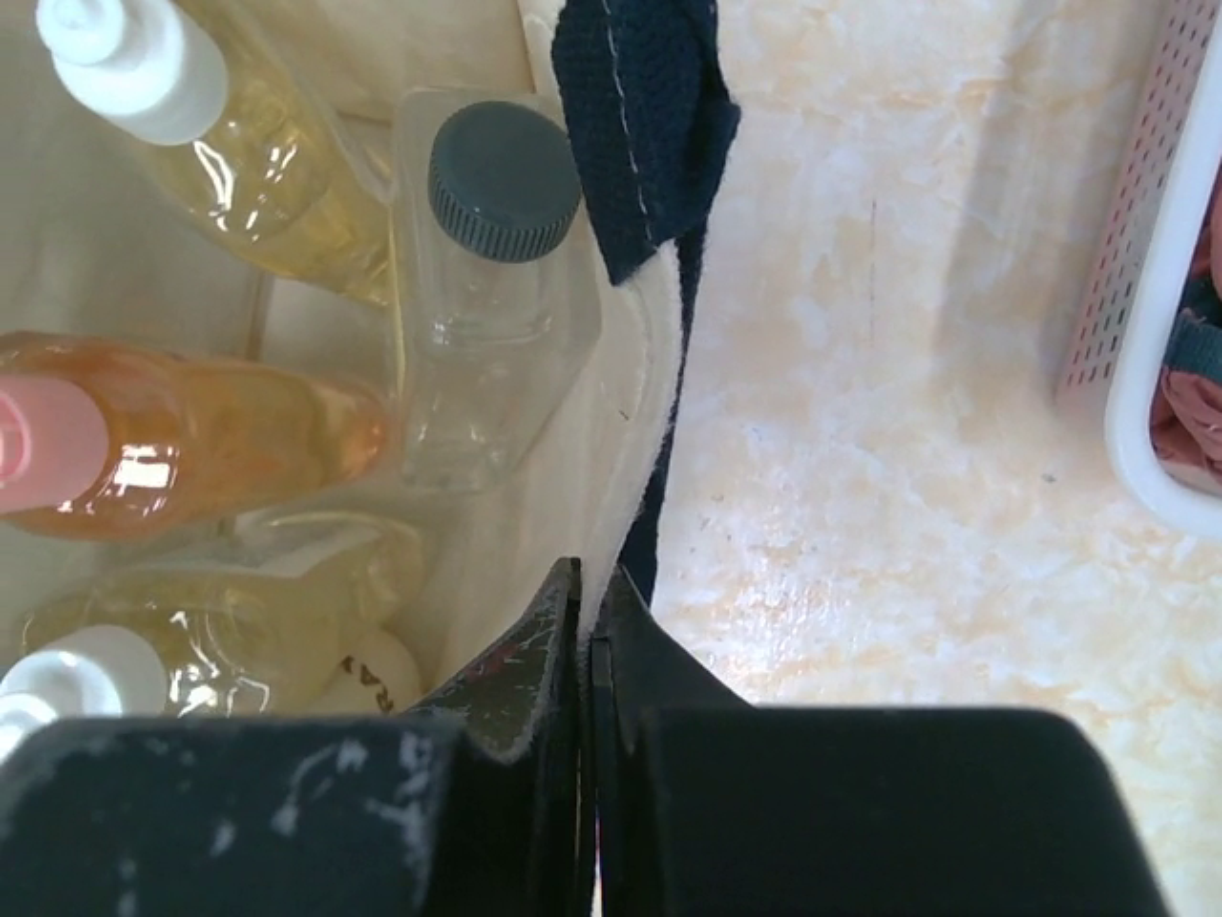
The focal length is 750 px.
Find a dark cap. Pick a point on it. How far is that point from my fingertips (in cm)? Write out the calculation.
Where the fingertips would meet: pixel (591, 566), depth ≈ 14.9 cm
Dark cap: pixel (503, 174), depth ≈ 16.8 cm
Ahead = object depth − fingertip depth = 16.8 − 14.9 = 1.9 cm
Right of the fingertips ≈ -2.0 cm
Down from the fingertips ≈ -8.5 cm
Total distance = √(ahead² + right² + down²) = √(1.9² + (-2.0)² + (-8.5)²) = 8.9 cm
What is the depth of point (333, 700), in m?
0.27
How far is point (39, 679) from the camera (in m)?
0.17
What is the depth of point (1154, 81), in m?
0.32
